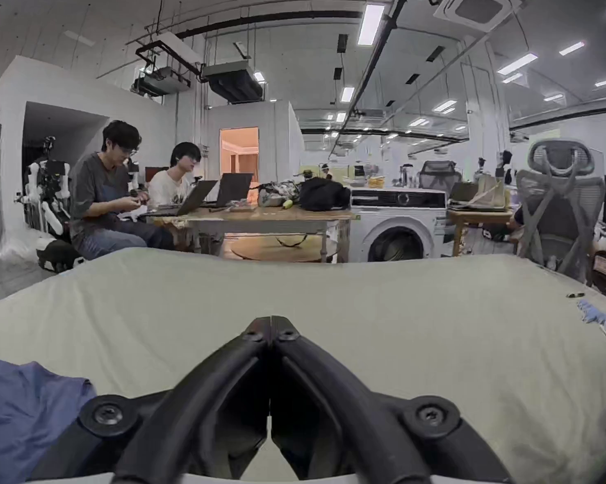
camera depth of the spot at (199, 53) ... 4.06 metres
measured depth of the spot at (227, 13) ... 3.14 metres
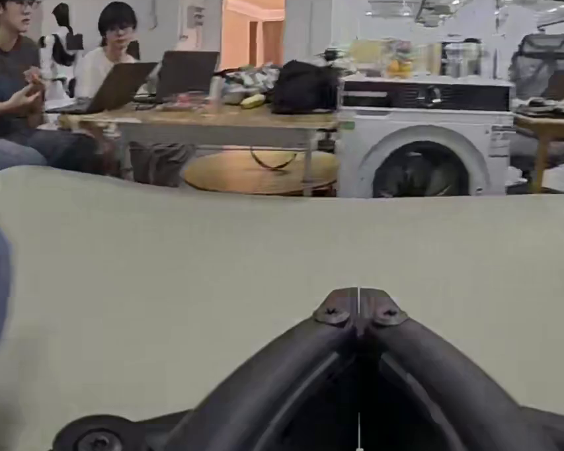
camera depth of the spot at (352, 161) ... 1.22 metres
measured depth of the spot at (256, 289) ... 0.56 metres
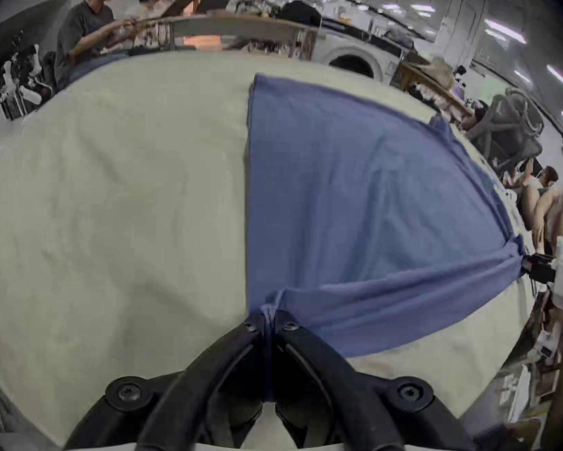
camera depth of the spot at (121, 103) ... 0.20 metres
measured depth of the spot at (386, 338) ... 0.15 metres
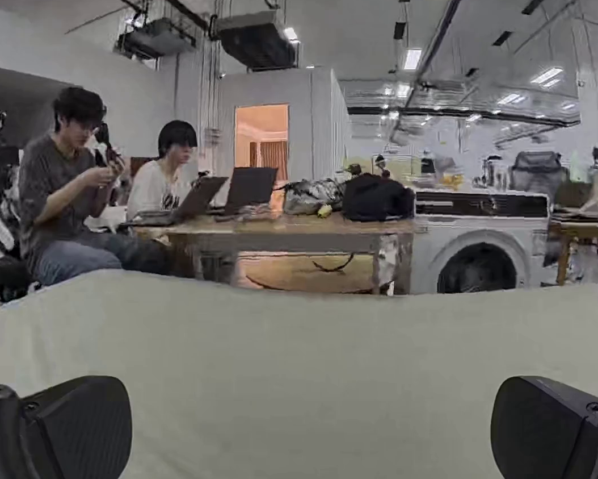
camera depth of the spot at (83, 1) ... 3.70 metres
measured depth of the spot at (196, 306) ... 0.77 metres
